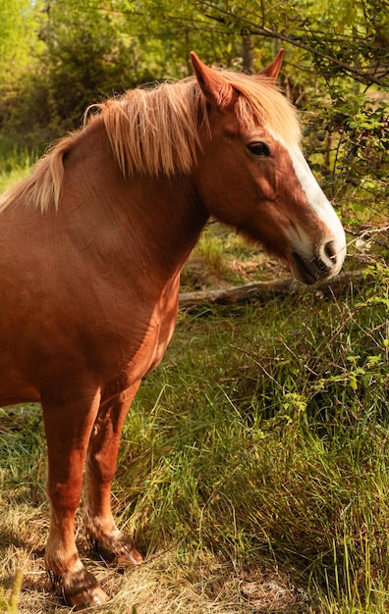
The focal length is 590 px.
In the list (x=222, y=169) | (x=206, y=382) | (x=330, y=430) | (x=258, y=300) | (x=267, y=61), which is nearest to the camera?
(x=222, y=169)

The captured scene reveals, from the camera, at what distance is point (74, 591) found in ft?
8.05

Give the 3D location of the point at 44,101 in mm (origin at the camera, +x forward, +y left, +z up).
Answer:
(11438, 2897, 3980)

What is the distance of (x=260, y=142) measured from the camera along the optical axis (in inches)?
79.0

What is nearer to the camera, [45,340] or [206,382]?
[45,340]

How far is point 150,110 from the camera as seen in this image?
2.12 meters

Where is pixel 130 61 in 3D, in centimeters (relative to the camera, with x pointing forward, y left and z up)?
(1033, 112, 430)

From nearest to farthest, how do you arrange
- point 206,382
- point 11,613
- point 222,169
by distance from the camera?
point 11,613, point 222,169, point 206,382

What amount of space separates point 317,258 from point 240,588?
1.41 meters

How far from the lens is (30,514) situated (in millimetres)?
2904

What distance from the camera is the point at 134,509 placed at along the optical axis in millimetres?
2904

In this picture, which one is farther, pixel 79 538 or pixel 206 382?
pixel 206 382

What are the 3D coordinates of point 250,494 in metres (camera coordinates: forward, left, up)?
(2.63, -0.25, -0.84)

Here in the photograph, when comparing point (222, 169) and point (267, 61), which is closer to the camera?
point (222, 169)

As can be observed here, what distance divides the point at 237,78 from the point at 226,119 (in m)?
0.19

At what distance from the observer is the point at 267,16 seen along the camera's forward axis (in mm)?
3535

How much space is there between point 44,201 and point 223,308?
7.71 feet

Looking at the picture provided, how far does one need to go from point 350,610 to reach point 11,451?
2.02 m

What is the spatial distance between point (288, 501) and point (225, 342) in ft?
4.84

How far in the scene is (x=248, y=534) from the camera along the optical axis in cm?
258

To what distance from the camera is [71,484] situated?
2354mm

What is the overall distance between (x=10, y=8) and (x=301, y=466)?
8.27 m

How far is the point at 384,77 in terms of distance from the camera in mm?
3314
